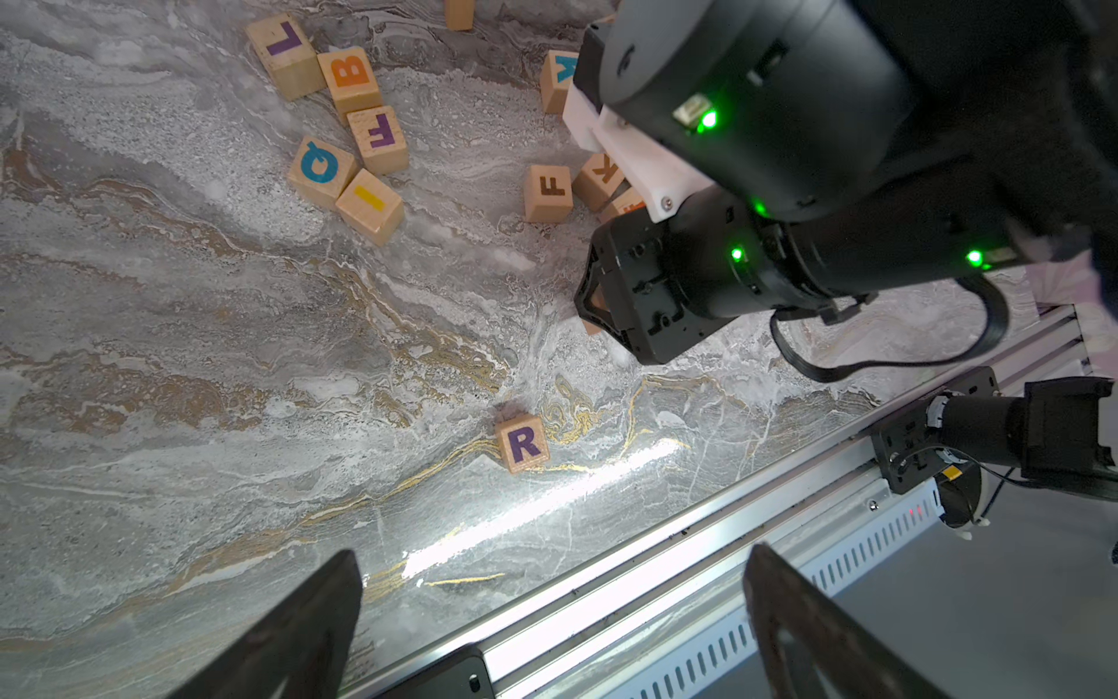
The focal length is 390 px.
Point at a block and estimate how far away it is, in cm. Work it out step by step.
Position in the image: (277, 37)
Opposite edges: (265, 68), (309, 43)
Span in pixels = sqrt((309 - 265)^2 + (68 - 43)^2) = 51 px
Real span ≈ 3.0 cm
Depth = focal length * real span / span in pixels = 390 * 3.0 / 51 = 22.9 cm
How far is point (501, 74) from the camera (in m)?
0.316
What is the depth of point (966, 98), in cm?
7.9
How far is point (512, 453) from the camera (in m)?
0.265
